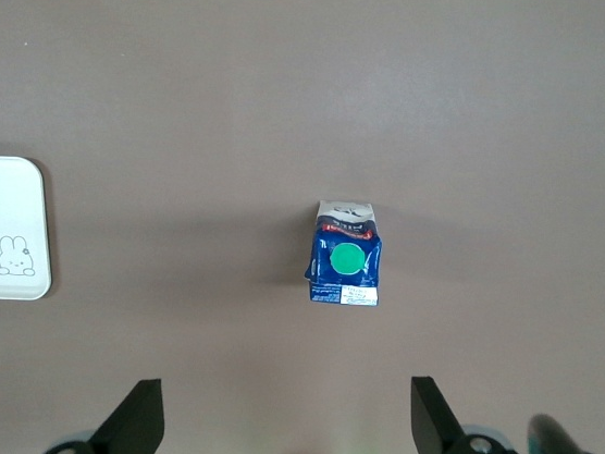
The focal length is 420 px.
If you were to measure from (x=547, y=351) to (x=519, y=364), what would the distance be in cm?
4.8

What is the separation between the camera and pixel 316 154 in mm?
609

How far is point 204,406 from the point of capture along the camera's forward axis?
694 mm

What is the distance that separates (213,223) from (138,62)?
250 mm

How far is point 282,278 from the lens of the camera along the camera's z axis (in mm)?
646

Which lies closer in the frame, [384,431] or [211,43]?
[211,43]

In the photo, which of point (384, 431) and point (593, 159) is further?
point (384, 431)

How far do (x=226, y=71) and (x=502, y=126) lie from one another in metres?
0.40

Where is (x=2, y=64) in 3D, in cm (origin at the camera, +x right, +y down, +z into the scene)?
(-42.7, -23.1, 61.0)

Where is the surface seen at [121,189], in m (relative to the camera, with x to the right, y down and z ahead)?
(-0.270, -0.055, 0.634)

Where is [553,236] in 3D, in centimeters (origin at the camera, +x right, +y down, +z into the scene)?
(37.3, 1.5, 61.2)

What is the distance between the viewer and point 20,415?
0.72m

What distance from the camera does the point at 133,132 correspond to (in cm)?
61.8

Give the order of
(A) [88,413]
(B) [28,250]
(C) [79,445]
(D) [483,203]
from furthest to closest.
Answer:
(A) [88,413], (B) [28,250], (D) [483,203], (C) [79,445]

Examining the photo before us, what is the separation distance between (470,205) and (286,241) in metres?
0.28

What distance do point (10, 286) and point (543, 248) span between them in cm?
82.2

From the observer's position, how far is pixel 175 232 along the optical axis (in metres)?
0.64

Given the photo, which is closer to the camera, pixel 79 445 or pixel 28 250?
pixel 79 445

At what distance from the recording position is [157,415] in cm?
14.9

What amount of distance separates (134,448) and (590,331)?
28.29 inches

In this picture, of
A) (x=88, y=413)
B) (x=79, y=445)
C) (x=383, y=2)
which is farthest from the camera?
(x=88, y=413)

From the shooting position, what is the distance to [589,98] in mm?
573

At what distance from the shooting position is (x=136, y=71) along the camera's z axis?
60.2cm
